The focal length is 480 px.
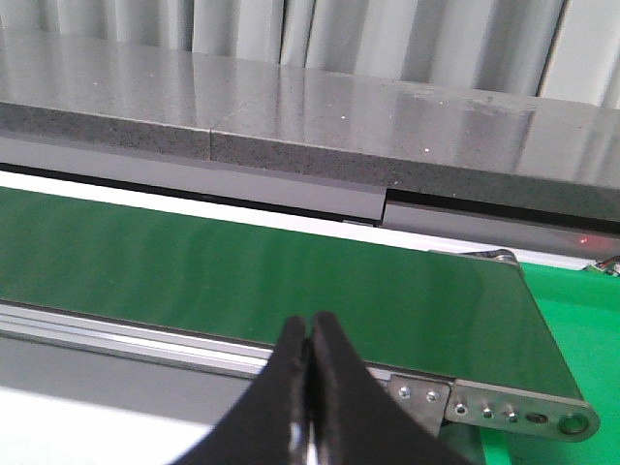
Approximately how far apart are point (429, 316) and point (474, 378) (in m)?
0.057

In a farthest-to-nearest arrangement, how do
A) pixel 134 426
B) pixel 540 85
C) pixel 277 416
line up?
1. pixel 540 85
2. pixel 134 426
3. pixel 277 416

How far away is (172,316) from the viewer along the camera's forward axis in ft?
0.968

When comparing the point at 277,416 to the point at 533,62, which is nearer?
the point at 277,416

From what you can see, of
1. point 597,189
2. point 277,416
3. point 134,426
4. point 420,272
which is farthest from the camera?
point 597,189

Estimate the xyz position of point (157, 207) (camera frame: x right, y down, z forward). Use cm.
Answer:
(-18.1, -1.6, 57.9)

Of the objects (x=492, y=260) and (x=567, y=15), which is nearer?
(x=492, y=260)

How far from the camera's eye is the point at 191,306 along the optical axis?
1.004ft

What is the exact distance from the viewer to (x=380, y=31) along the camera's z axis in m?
1.091

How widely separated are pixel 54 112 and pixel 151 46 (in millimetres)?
654

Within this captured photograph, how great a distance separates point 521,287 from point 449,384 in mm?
137

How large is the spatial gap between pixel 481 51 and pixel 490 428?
37.07 inches

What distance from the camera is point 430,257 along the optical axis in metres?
0.396

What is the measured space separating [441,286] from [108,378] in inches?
9.84

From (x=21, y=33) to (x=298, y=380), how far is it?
1269 mm

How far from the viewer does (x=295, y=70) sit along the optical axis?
1.052 metres

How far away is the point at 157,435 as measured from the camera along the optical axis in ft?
0.992

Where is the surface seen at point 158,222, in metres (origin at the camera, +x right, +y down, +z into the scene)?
(-0.126, 0.001, 0.405)

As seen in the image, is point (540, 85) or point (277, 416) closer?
point (277, 416)

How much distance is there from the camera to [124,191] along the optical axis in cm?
60.9

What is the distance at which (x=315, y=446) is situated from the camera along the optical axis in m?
0.096

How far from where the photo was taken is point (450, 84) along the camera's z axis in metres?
1.108

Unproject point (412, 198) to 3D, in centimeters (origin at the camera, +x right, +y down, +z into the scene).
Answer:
(13.1, -2.9, 59.3)
